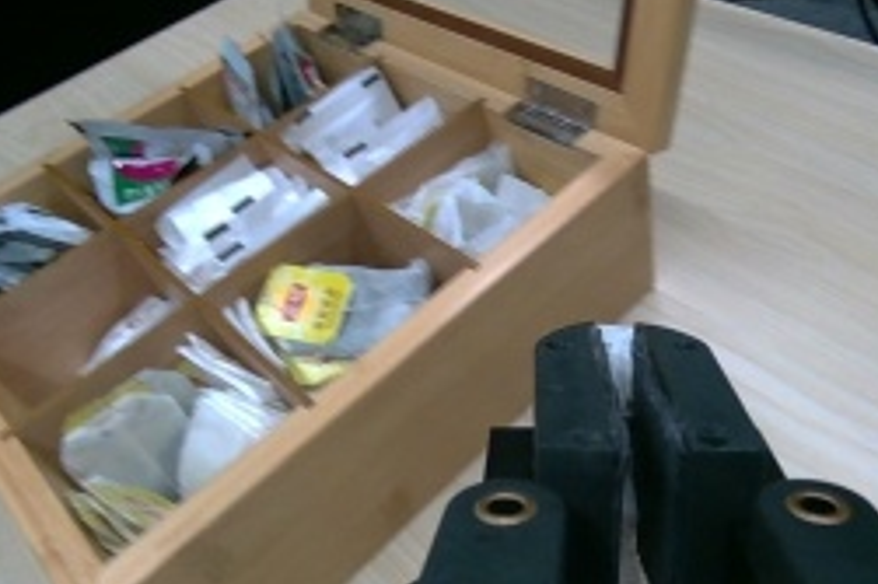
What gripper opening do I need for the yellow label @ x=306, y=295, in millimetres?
roughly 30 mm

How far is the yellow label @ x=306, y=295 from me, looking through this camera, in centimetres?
roughly 27.2 cm

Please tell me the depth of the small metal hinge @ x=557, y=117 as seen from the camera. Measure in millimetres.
roughly 302 mm

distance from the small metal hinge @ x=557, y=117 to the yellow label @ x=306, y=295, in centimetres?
roughly 12.0 cm

